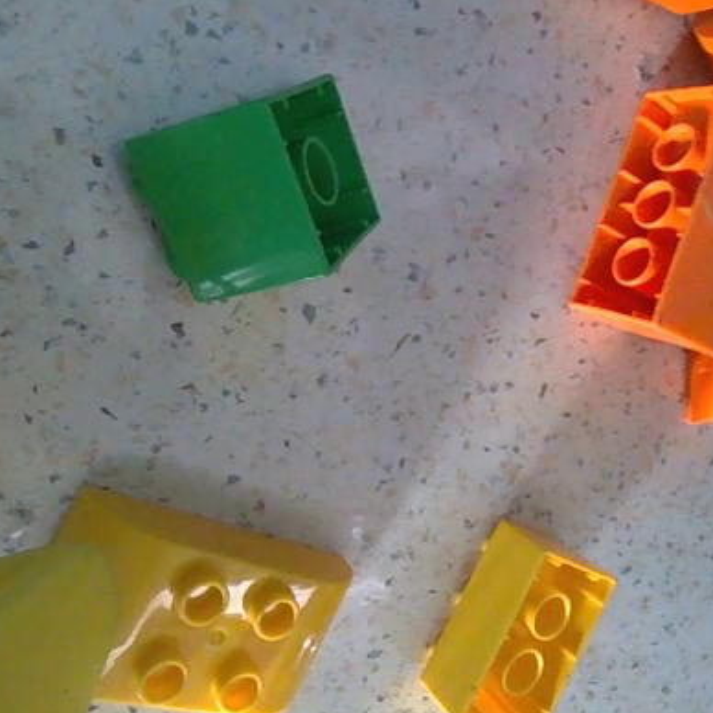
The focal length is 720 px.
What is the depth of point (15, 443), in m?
0.13
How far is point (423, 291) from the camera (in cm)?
17.3
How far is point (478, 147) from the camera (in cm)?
17.4
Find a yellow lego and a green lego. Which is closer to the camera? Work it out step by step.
Yellow lego: pixel (511, 644), depth ≈ 18.2 cm
Green lego: pixel (254, 188), depth ≈ 12.0 cm
Comparison: 12.0 < 18.2
Closer to the camera: green lego
